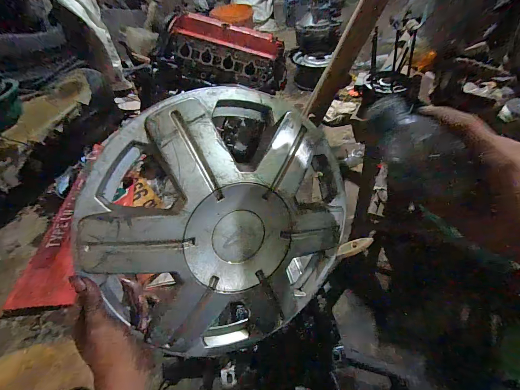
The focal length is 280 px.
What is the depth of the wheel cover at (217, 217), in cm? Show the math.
Endpoints: (72, 220), (345, 220)
Actual size ~ 36.6 cm
Apparent size = 345 - 72 = 273 px
Distance = focal length * actual size / apparent size = 280 * 36.6 / 273 = 37.5 cm
